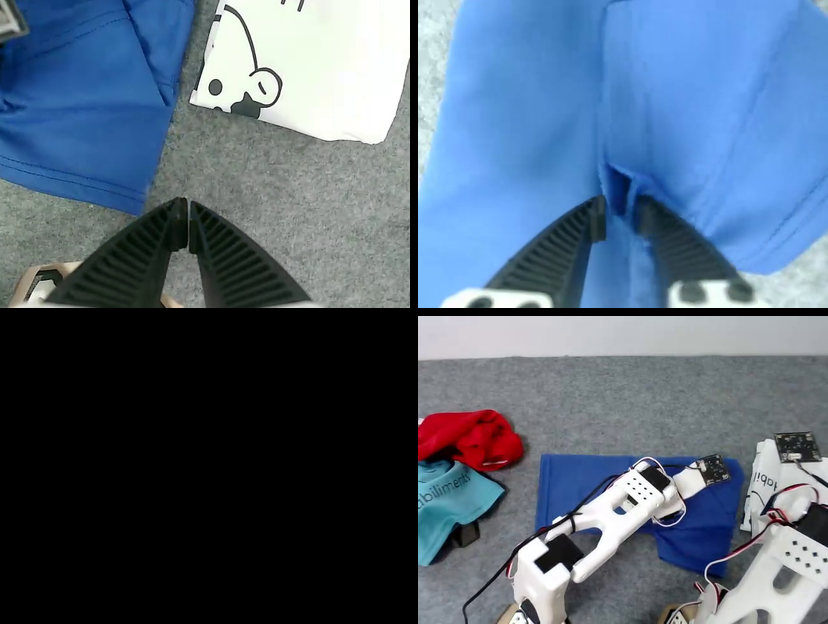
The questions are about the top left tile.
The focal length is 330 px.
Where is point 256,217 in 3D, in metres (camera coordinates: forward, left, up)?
(0.268, -0.042, -0.052)

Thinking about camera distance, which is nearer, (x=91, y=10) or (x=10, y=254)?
(x=91, y=10)

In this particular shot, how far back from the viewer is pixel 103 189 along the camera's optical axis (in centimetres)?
24.4

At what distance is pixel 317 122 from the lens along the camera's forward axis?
0.800 ft

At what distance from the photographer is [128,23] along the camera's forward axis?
8.48 inches

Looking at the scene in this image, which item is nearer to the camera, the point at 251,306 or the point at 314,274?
the point at 251,306

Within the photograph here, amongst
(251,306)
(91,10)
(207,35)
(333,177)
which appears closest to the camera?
(251,306)

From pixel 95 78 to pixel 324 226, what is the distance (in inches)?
8.41

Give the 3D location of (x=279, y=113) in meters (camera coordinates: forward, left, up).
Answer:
(0.238, -0.054, 0.029)

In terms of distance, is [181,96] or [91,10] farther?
[181,96]

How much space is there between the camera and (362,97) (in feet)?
0.78

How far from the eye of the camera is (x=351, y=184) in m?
0.28

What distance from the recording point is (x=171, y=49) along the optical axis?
224 mm

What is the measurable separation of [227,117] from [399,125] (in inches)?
5.70

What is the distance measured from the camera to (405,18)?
0.23 metres

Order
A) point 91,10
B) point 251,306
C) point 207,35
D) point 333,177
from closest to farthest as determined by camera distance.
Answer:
point 251,306, point 91,10, point 207,35, point 333,177

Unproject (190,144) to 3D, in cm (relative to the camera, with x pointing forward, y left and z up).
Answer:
(25.0, 1.1, 0.8)

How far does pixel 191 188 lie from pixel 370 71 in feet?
0.51

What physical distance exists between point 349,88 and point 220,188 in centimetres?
12.1

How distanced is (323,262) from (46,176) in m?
0.23

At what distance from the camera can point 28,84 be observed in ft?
0.72

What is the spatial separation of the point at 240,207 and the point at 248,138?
0.182 feet

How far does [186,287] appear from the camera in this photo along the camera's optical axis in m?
0.27
